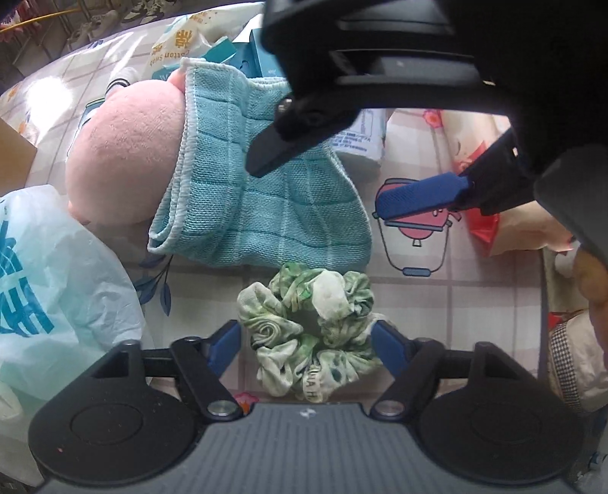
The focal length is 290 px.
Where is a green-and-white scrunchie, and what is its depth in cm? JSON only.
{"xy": [311, 362], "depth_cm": 14.4}
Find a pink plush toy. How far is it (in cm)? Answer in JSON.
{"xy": [123, 157], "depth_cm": 12.2}
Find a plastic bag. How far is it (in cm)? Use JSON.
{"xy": [68, 297], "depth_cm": 10.0}
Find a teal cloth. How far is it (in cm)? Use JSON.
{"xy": [218, 215], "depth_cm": 14.9}
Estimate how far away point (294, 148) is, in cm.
8.8
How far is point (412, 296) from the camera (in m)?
0.188
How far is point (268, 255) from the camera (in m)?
0.172
